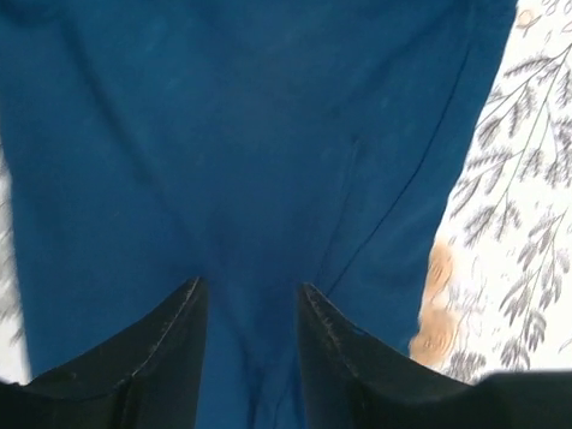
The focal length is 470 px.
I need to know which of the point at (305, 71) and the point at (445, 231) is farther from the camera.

the point at (445, 231)

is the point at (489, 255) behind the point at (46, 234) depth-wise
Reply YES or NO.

YES

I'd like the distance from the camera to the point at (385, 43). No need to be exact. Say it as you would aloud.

twenty-one centimetres

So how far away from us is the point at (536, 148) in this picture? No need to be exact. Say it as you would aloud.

twenty-six centimetres

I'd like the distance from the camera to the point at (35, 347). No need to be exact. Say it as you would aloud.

twenty-three centimetres

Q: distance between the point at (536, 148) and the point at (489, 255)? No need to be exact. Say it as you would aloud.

six centimetres

